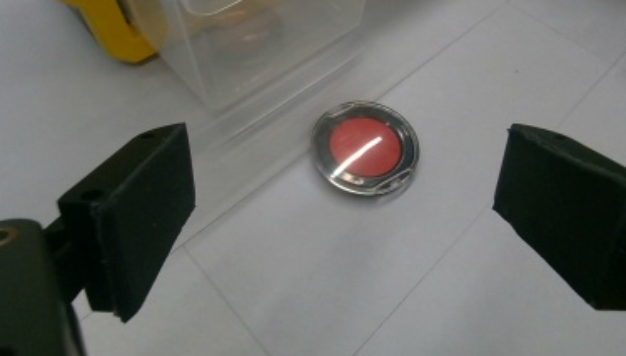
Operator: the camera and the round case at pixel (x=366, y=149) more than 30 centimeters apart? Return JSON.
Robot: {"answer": false}
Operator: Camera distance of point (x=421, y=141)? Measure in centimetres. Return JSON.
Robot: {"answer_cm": 21.8}
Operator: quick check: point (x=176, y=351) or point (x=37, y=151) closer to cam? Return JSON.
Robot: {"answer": "point (x=176, y=351)"}
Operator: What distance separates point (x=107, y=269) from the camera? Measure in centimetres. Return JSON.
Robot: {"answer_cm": 6.7}
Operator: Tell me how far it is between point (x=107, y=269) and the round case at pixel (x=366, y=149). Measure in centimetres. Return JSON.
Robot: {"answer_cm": 15.8}
